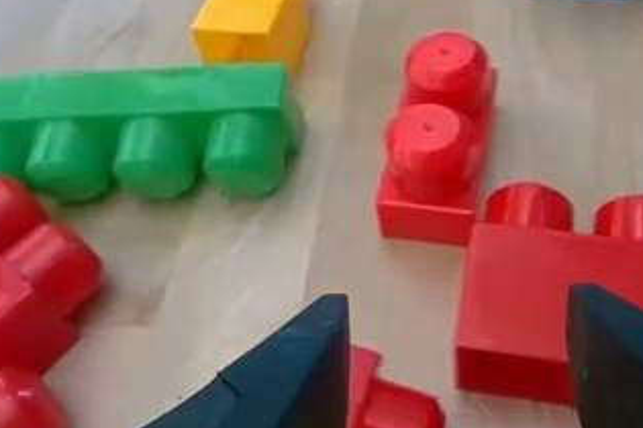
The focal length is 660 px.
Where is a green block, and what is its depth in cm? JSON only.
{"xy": [84, 131], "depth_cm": 22.5}
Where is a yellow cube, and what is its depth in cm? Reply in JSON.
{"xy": [252, 19], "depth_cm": 24.1}
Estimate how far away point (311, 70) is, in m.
0.265
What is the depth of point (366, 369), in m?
0.162
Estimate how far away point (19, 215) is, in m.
0.211
